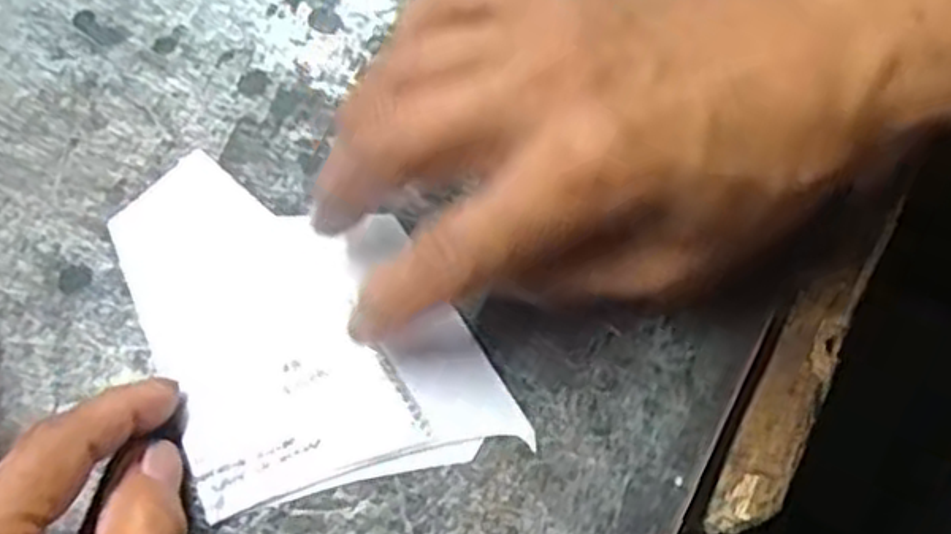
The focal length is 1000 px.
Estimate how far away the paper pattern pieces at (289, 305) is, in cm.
30.4
